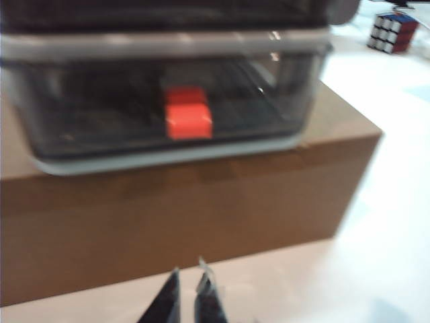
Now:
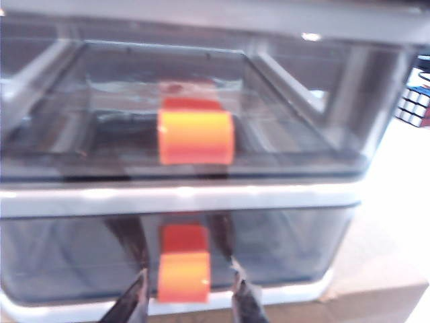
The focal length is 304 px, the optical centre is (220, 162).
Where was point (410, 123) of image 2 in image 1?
[383, 50]
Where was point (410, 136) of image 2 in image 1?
[382, 62]
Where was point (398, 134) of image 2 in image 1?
[369, 60]
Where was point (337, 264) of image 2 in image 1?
[309, 128]
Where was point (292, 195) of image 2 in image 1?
[268, 40]
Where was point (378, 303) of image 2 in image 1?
[342, 152]
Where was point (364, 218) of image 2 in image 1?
[332, 100]
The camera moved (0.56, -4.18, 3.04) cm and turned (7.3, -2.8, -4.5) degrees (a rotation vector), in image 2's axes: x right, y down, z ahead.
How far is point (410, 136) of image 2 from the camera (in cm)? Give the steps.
Match in image 1: (382, 62)
Lens distortion: small
With the camera's turn undone = (382, 62) rotated by (-7.3, 2.8, 4.5) degrees = (402, 115)
Parallax in y = 115 − 136 = -21 px
Pixels from centre = 115 − 162 = -47 px
Depth = (focal length × move down − pixels from centre × move ahead) ÷ parallax = (304 × (-4.18) − (-47) × 3.04) ÷ (-21) = (-1270.72 − (-142.88)) ÷ (-21) = -1127.84 ÷ (-21) = 53.7 cm
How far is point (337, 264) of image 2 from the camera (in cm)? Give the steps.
Match in image 1: (309, 128)
Lens distortion: small
With the camera's turn undone = (309, 128) rotated by (-7.3, 2.8, 4.5) degrees = (326, 174)
Parallax in y = 174 − 264 = -90 px
Pixels from centre = 174 − 162 = 12 px
Depth = (focal length × move down − pixels from centre × move ahead) ÷ parallax = (304 × (-4.18) − 12 × 3.04) ÷ (-90) = (-1270.72 − 36.48) ÷ (-90) = -1307.2 ÷ (-90) = 14.5 cm
